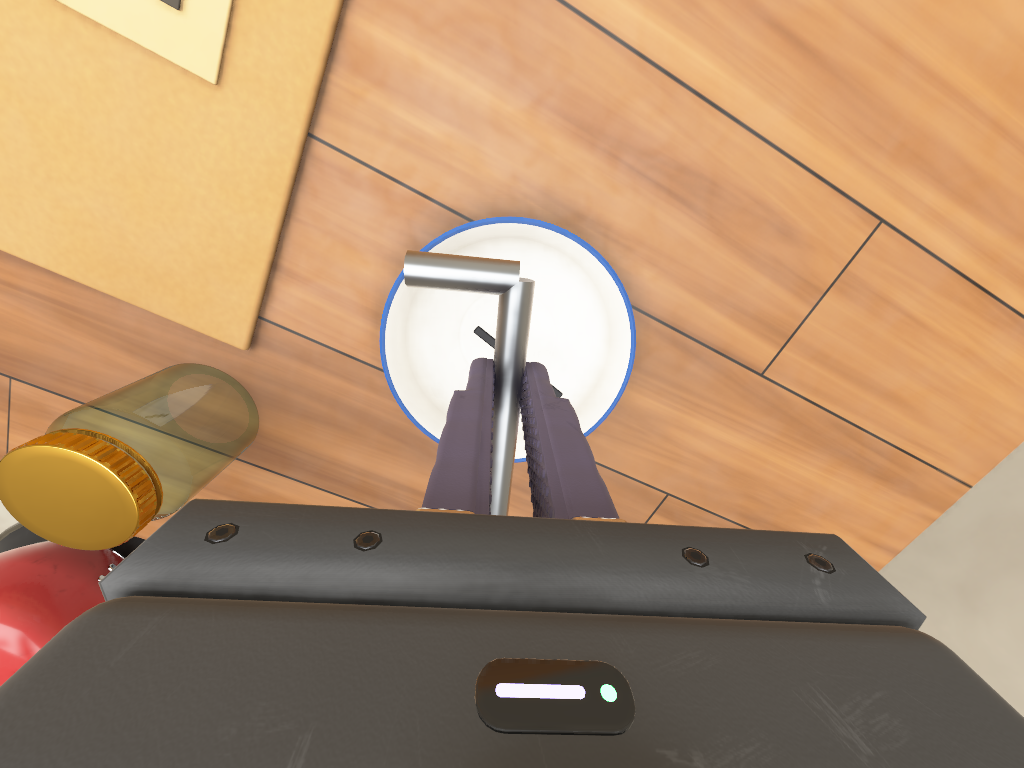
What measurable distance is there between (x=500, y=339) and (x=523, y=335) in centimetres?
1.1

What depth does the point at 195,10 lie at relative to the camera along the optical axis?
0.23 meters

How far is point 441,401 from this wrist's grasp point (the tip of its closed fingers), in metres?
0.13

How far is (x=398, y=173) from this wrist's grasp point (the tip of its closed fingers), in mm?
181

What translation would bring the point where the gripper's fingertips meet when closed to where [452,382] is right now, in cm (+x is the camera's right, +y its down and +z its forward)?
(-4.6, 0.0, 11.8)

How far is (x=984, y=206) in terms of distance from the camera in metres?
0.30

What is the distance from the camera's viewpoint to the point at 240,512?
0.235ft

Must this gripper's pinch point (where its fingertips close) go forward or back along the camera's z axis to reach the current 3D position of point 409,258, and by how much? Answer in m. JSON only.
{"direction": "back", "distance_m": 0.037}

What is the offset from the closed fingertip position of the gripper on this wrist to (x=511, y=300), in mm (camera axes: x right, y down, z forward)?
(2, -36, -30)

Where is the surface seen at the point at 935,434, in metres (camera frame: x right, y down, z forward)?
(0.400, 0.048, 0.375)

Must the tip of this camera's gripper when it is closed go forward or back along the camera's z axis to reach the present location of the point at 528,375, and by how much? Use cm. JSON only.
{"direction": "back", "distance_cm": 2.3}

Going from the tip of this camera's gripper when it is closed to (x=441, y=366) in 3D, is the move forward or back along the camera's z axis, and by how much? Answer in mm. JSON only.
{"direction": "forward", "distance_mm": 112}

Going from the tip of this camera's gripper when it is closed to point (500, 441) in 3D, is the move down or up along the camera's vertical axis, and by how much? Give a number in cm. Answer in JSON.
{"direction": "down", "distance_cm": 3.1}

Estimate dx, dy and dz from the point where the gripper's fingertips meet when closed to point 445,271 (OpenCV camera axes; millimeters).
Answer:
(-26, -48, -36)

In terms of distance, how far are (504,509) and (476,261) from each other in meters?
0.14

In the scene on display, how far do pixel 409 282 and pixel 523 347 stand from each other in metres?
0.06

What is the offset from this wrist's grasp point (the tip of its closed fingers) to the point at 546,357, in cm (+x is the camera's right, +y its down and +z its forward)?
(3.1, -2.1, 11.9)

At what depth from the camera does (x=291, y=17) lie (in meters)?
0.24

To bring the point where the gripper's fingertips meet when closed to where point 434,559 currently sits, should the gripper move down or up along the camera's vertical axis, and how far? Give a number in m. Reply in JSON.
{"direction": "down", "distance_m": 0.031}

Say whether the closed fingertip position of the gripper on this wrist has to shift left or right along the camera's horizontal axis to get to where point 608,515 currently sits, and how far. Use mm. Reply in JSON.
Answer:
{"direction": "right", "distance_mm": 26}
